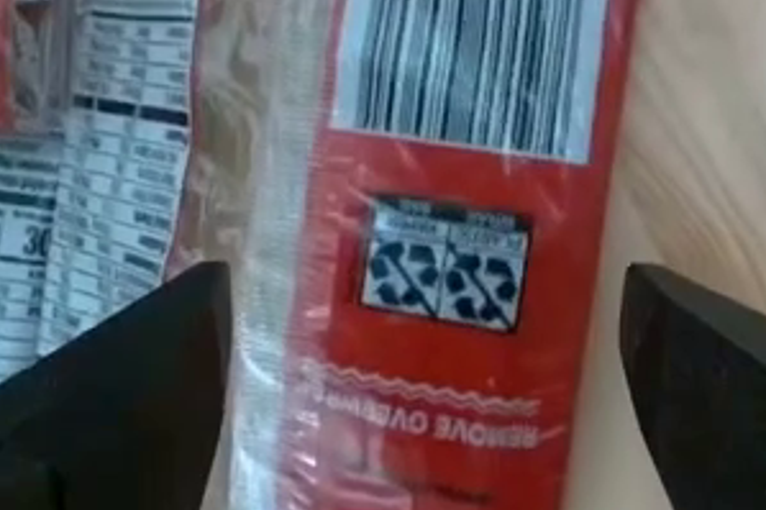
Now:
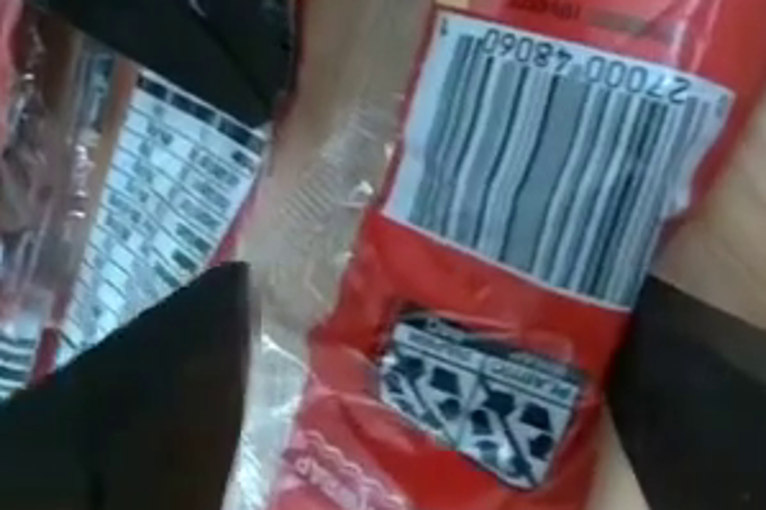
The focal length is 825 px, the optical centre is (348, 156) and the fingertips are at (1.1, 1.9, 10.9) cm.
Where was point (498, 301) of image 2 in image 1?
[450, 175]
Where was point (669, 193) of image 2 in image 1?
[570, 60]
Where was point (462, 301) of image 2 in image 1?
[421, 183]
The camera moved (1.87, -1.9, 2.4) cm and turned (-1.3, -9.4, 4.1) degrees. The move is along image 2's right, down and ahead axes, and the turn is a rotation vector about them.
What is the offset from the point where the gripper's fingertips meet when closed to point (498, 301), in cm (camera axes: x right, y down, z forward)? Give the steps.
In image 1: (450, 175)
Lens distortion: small
Without the rotation = (450, 175) rotated by (1.3, 9.4, -4.1) degrees = (592, 144)
Disparity in y = 144 - 301 = -157 px
Pixels from centre = 144 - 156 = -12 px
Depth = (focal length * move down - pixels from centre * move ahead) / disparity = (825 * (-1.9) - (-12) * 2.4) / (-157) = (-1567.5 - (-28.8)) / (-157) = -1538.7 / (-157) = 9.8 cm
Right of the camera = (x - centre x) * depth / focal length = (498 - 348) * 9.8 / 825 = 1.8 cm
Down from the camera = (y - centre y) * depth / focal length = (301 - 156) * 9.8 / 825 = 1.7 cm
From the fingertips = (right, down, depth) - fingertips = (1.8, 1.7, 9.8) - (1.1, 1.9, 10.9) = (0.7, -0.2, -1.1) cm
Between the fingers? yes
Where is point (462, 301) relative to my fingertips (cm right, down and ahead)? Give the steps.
In image 1: (421, 183)
Lens distortion: small
Without the rotation = (421, 183) rotated by (1.3, 9.4, -4.1) degrees = (562, 154)
Disparity in y = 154 - 301 = -147 px
Pixels from centre = 154 - 156 = -2 px
Depth = (focal length * move down - pixels from centre * move ahead) / disparity = (825 * (-1.9) - (-2) * 2.4) / (-147) = (-1567.5 - (-4.8)) / (-147) = -1562.7 / (-147) = 10.6 cm
Right of the camera = (x - centre x) * depth / focal length = (462 - 348) * 10.6 / 825 = 1.5 cm
Down from the camera = (y - centre y) * depth / focal length = (301 - 156) * 10.6 / 825 = 1.9 cm
From the fingertips = (right, down, depth) - fingertips = (1.5, 1.9, 10.6) - (1.1, 1.9, 10.9) = (0.4, 0.0, -0.3) cm
Between the fingers? yes
